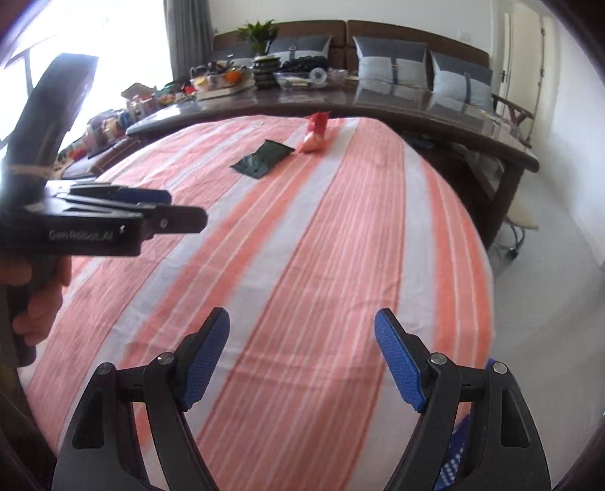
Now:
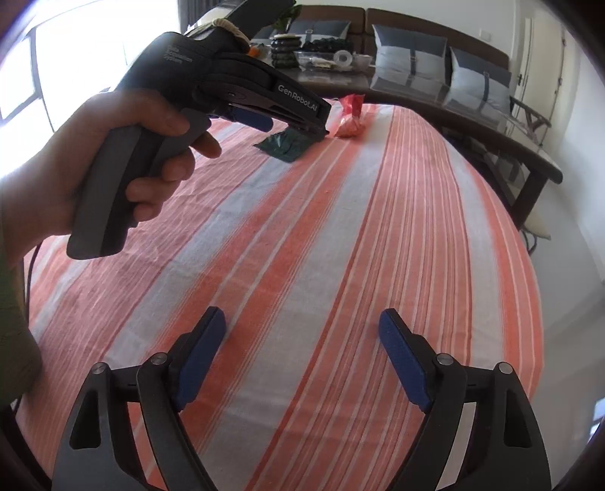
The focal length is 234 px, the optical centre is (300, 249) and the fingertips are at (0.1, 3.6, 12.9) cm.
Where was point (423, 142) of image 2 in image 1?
[379, 148]
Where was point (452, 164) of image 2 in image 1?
[405, 166]
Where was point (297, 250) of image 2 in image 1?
[255, 245]
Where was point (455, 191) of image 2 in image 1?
[401, 189]
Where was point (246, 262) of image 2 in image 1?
[217, 255]
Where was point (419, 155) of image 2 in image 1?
[372, 161]
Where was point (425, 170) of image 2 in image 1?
[375, 174]
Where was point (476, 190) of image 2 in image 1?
[424, 186]
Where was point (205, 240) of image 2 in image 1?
[189, 242]
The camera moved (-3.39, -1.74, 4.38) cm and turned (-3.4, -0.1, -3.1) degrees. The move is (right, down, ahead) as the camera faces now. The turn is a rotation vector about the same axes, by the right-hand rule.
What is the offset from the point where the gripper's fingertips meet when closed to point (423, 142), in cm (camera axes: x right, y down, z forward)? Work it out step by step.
Same point in image 1: (379, 148)
Lens distortion: too large to triangulate
Depth: about 24.2 cm
Right of the camera: about 15.5 cm
Down from the camera: about -13.6 cm
From the fingertips = (right, down, depth) - fingertips = (15.5, -13.6, 24.2) - (0.1, 3.6, 12.9) = (15.4, -17.2, 11.3) cm
Is that point where the fingertips would close? no
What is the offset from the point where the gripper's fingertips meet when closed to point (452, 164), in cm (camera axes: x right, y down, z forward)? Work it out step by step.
Same point in image 1: (405, 166)
Lens distortion: too large to triangulate
Depth: about 21.6 cm
Right of the camera: about 17.6 cm
Down from the camera: about -9.8 cm
From the fingertips = (right, down, depth) - fingertips = (17.6, -9.8, 21.6) - (0.1, 3.6, 12.9) = (17.5, -13.4, 8.7) cm
Is that point where the fingertips would close? no
